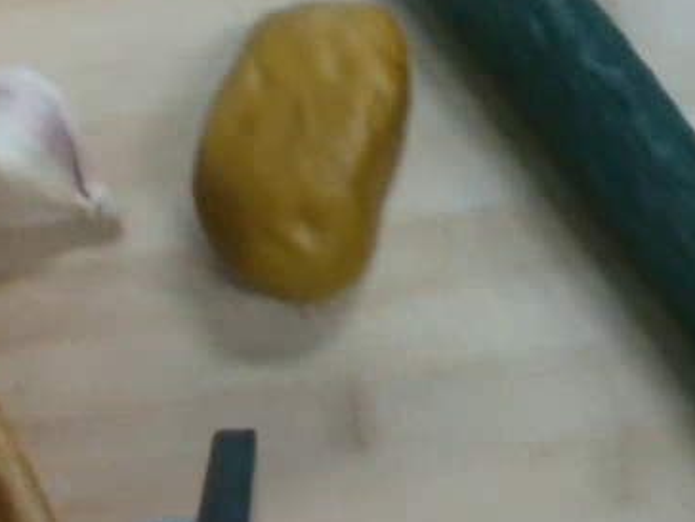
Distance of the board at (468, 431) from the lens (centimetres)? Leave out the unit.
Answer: 34.2
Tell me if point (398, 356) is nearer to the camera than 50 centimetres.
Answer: yes
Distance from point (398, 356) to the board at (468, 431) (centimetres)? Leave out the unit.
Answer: 3.1
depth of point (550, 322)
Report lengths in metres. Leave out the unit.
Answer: 0.353
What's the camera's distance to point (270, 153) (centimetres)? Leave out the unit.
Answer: 31.9
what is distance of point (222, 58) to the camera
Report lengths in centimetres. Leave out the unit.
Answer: 38.8
